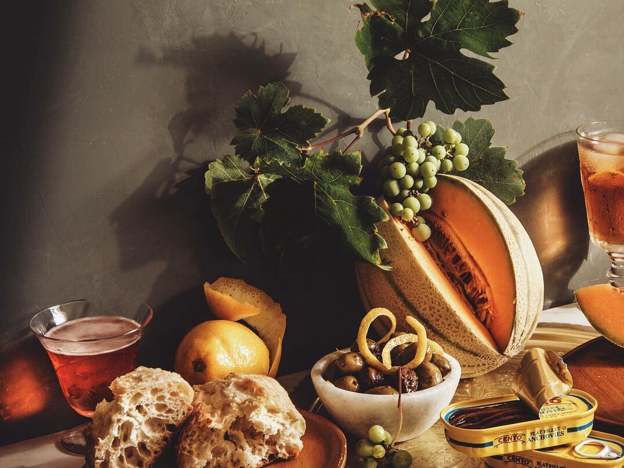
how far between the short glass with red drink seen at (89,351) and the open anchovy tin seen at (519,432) About 30.5 cm
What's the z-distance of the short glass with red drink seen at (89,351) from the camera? About 86.6 cm
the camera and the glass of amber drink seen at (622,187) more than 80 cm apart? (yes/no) Yes
